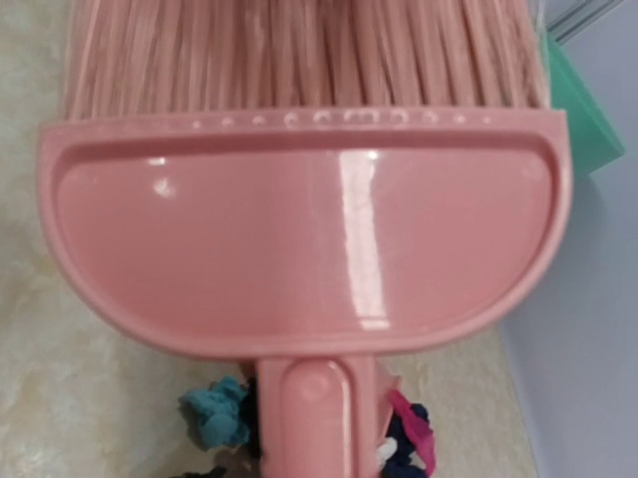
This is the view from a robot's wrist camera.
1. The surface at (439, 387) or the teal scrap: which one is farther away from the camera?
surface at (439, 387)
